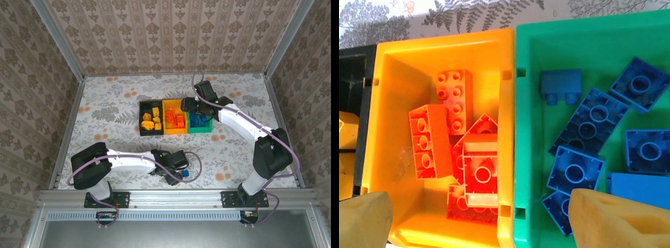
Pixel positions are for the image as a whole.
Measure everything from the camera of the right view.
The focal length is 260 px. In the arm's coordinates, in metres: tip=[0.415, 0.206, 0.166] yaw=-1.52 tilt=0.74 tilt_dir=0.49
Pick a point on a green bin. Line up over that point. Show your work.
Green bin: pixel (534, 54)
Spot straight below the gripper: (520, 184)
Offset right in the picture ≈ 0.013 m
Offset up in the picture ≈ 0.088 m
Picture right, in the arm's axes = (cos(yaw), sin(yaw)) = (cos(-1.52), sin(-1.52)) = (0.051, -0.999)
Picture up, in the arm's axes = (-sin(yaw), cos(yaw)) = (0.999, 0.051)
Move = offset right * picture right + offset up * picture up = 0.013 * (0.051, -0.999) + 0.088 * (0.999, 0.051) = (0.089, -0.008) m
New position = tip + move = (0.415, 0.206) + (0.089, -0.008) = (0.504, 0.198) m
Distance to move = sqrt(0.089^2 + (-0.008)^2) = 0.089 m
Already lined up (within 0.02 m)? 0.089 >= 0.02, so no
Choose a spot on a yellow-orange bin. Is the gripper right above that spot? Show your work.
Yellow-orange bin: pixel (398, 79)
Spot straight below the gripper: (520, 184)
Offset right in the picture ≈ -0.109 m
Offset up in the picture ≈ 0.087 m
Picture right, in the arm's axes = (cos(yaw), sin(yaw)) = (cos(-1.52), sin(-1.52)) = (0.051, -0.999)
Picture up, in the arm's axes = (-sin(yaw), cos(yaw)) = (0.999, 0.051)
Move = offset right * picture right + offset up * picture up = -0.109 * (0.051, -0.999) + 0.087 * (0.999, 0.051) = (0.081, 0.113) m
New position = tip + move = (0.415, 0.206) + (0.081, 0.113) = (0.496, 0.319) m
Distance to move = sqrt(0.081^2 + 0.113^2) = 0.139 m
Lined up (within 0.02 m)? 0.139 >= 0.02, so no
